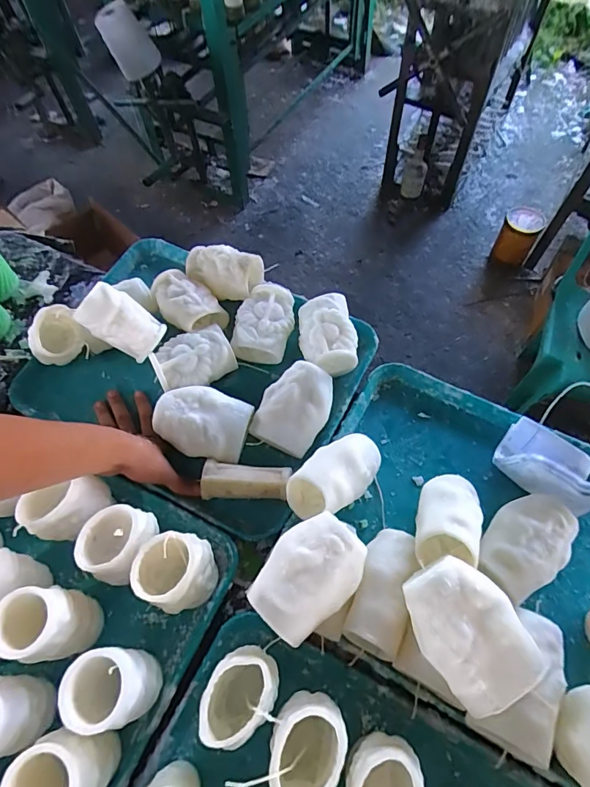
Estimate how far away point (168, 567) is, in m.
0.436
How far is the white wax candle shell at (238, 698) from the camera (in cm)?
42.0
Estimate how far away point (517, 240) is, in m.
1.587
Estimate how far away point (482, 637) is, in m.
0.365
